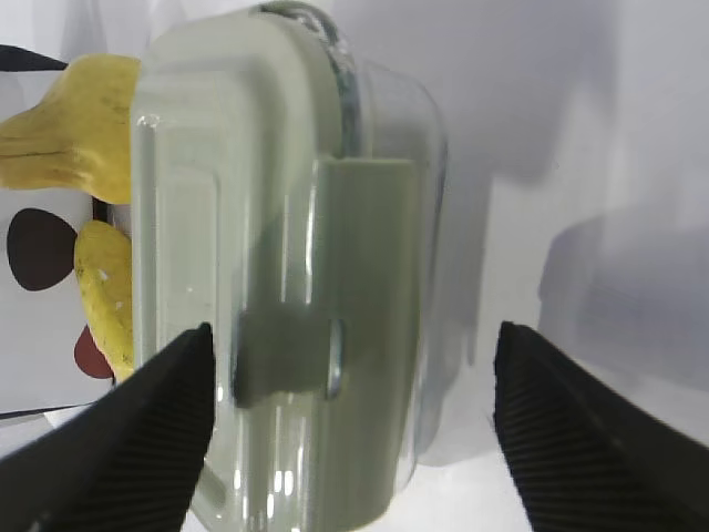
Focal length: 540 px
For alignment with the lunch box at x=288, y=277, what lateral step should the arm take in meters?
=> Left: 0.013 meters
Estimate the vertical offset, in the gripper frame, from the end-effector axis to the lunch box at x=288, y=277. [meters]
=> Up: 0.021 meters
